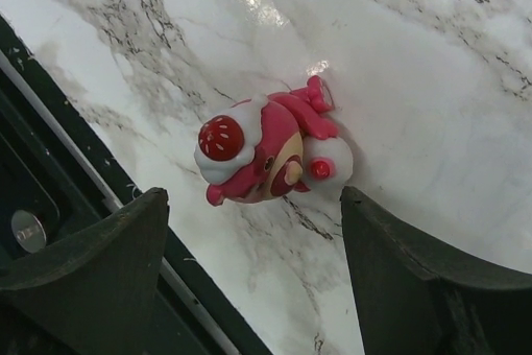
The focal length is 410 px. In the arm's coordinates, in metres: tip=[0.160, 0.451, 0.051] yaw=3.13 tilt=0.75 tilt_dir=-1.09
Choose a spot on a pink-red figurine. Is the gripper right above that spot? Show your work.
Pink-red figurine: pixel (272, 145)
Where the gripper would land: (253, 196)
Offset right in the picture ~ 0.014 m
Offset up in the picture ~ 0.023 m
Picture right, in the arm's axes = (cos(yaw), sin(yaw)) = (cos(3.13), sin(3.13)) = (-1.000, 0.012)
Picture up, in the arm's axes = (-sin(yaw), cos(yaw)) = (-0.012, -1.000)
Move = offset right * picture right + offset up * picture up = 0.014 * (-1.000, 0.012) + 0.023 * (-0.012, -1.000) = (-0.014, -0.023) m
New position = tip + move = (0.160, 0.451) + (-0.014, -0.023) = (0.146, 0.428) m
Distance to move = sqrt((-0.014)**2 + (-0.023)**2) = 0.027 m
Lined up (within 0.02 m)? 0.027 >= 0.02, so no
